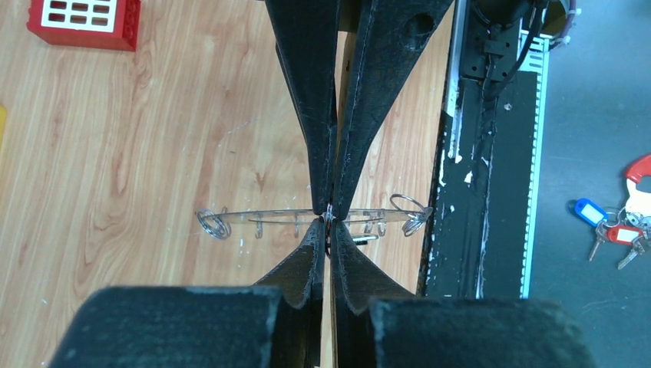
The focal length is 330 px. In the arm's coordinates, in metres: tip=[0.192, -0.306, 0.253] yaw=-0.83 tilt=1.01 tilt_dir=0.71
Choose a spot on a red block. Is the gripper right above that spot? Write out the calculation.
Red block: pixel (84, 23)
Spot straight below the gripper: (318, 226)
Offset right in the picture ≈ -0.257 m
Offset up in the picture ≈ 0.215 m
Picture right, in the arm's axes = (cos(yaw), sin(yaw)) = (cos(-0.83), sin(-0.83)) = (0.675, -0.738)
Picture up, in the arm's axes = (-sin(yaw), cos(yaw)) = (0.738, 0.675)
Move = offset right × picture right + offset up × picture up = -0.257 × (0.675, -0.738) + 0.215 × (0.738, 0.675) = (-0.015, 0.335) m
Target = tip + move = (0.192, -0.306) + (-0.015, 0.335) = (0.177, 0.029) m
Length of the move = √((-0.015)² + 0.335²) = 0.335 m
Lined up (within 0.02 m)? 0.335 ≥ 0.02, so no
